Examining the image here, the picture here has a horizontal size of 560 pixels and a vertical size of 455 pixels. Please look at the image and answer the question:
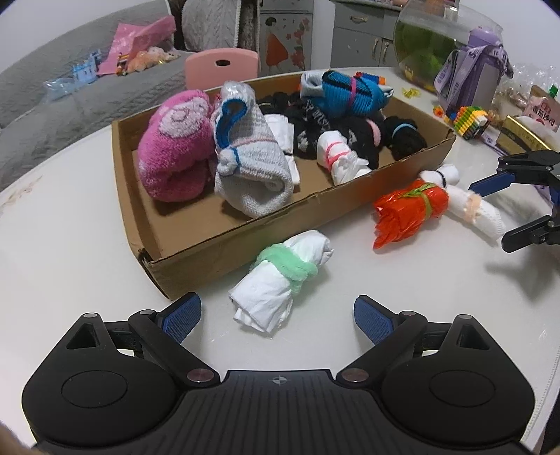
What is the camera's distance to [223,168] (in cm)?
16.1

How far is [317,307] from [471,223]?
0.575ft

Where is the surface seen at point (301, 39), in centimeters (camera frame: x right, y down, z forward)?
(13.1, -116.7, 120.6)

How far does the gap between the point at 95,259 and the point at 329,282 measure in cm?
18.7

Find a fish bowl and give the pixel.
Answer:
[438,39]

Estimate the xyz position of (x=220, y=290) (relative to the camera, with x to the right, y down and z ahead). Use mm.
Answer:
(-38, 35, 166)

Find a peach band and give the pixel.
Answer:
[476,209]

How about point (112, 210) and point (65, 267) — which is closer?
point (65, 267)

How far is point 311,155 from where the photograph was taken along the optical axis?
0.247 meters

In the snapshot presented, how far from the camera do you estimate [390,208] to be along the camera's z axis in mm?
173

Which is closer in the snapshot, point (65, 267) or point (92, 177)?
point (65, 267)

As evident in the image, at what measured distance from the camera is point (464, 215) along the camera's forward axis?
19.9cm

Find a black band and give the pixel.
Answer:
(443, 181)

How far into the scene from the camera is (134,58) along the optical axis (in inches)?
31.99

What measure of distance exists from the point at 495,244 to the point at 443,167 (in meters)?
0.096

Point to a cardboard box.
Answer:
(244,230)

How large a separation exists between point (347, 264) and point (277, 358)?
8.2cm

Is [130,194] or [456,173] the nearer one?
[130,194]

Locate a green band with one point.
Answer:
(287,262)

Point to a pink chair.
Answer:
[222, 65]

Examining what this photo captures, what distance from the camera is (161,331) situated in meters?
0.084

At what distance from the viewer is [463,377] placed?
0.151 ft

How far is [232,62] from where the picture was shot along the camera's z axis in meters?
0.709
